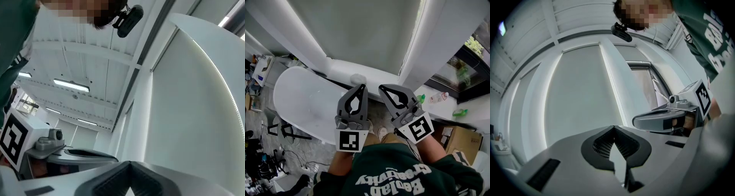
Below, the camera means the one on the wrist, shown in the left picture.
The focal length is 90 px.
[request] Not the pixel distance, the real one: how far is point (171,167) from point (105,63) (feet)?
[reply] 6.6
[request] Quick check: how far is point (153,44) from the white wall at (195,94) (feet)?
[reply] 3.4
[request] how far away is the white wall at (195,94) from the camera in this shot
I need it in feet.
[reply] 1.2
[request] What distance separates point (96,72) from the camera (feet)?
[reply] 6.9
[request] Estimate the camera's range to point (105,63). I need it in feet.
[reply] 6.2
